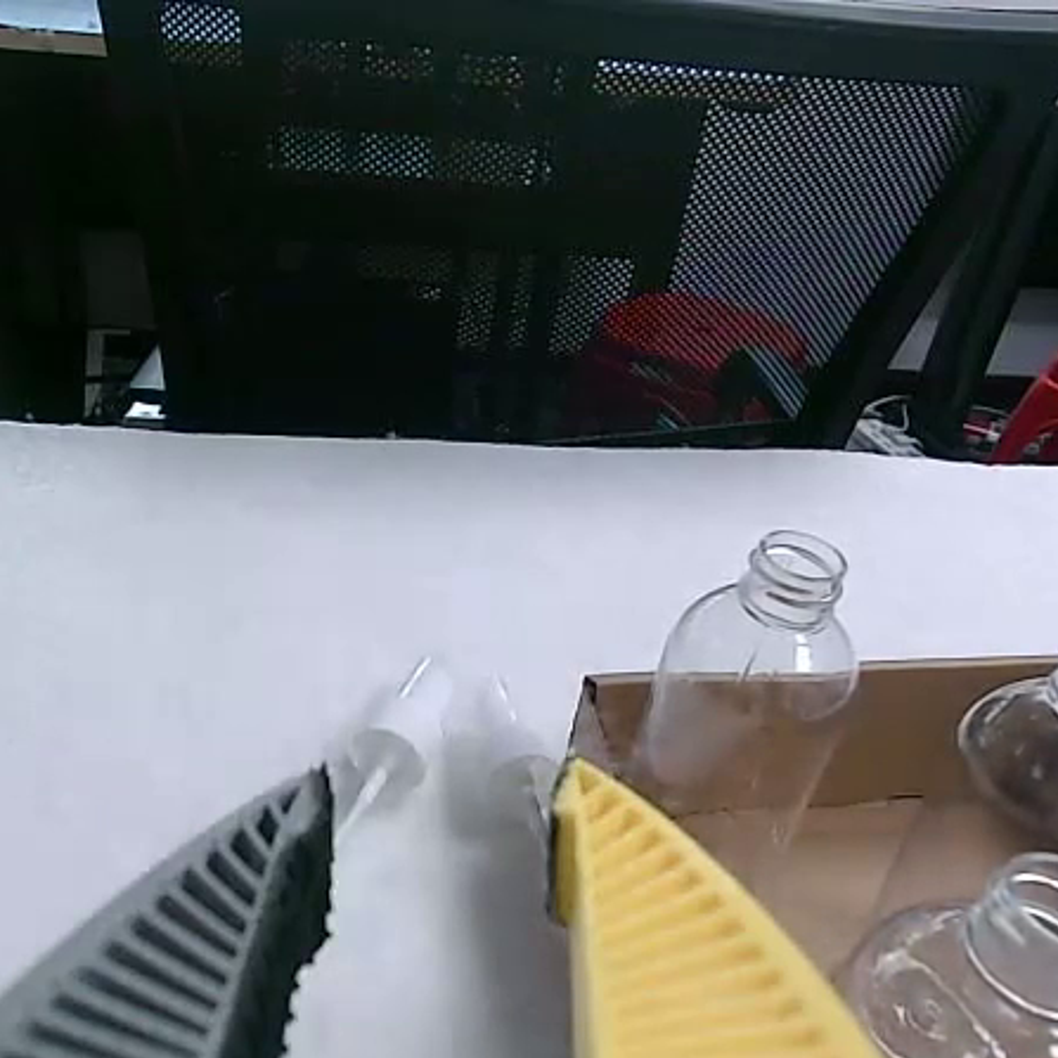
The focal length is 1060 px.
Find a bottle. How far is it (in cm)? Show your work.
Position in the image: (753, 687)
Edges: (663, 653), (836, 737)
Apparent size = √((836 − 663)² + (737 − 653)²) = 192 px
True size ≈ 4.4 cm
Distance = focal length × true size / apparent size = 1060 × 4.4 / 192 = 24.3 cm
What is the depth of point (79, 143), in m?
1.947
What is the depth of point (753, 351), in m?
0.673
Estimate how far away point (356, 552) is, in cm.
43.5
